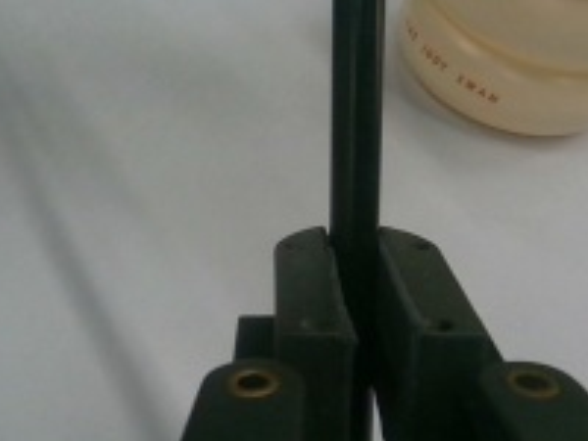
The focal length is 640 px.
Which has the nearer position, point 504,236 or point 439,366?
point 439,366

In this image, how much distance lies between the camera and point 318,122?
252 mm

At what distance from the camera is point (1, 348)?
0.575ft

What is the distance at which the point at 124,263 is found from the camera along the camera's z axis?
0.198m

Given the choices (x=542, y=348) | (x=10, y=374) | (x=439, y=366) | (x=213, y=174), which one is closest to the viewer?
(x=439, y=366)

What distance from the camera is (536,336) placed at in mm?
203

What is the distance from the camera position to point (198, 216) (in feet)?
0.701

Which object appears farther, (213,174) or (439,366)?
(213,174)

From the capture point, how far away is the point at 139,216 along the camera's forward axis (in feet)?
0.689

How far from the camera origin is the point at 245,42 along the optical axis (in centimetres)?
27.7

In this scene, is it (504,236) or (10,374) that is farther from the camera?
(504,236)

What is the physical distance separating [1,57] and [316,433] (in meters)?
0.226

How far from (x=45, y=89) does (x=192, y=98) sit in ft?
0.178

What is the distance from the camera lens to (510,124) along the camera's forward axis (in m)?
0.250

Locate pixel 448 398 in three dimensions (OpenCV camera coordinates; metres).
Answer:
(0.018, 0.021, 0.075)

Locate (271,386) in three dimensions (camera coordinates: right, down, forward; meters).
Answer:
(-0.002, 0.018, 0.070)

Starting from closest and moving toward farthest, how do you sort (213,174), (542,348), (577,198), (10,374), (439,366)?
(439,366) < (10,374) < (542,348) < (213,174) < (577,198)

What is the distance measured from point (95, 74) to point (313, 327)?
204 millimetres

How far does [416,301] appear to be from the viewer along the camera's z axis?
80mm

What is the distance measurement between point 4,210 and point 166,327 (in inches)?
2.66

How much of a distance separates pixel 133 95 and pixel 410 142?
0.354 feet

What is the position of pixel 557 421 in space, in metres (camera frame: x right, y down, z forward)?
(0.027, 0.021, 0.064)

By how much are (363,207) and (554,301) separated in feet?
0.486
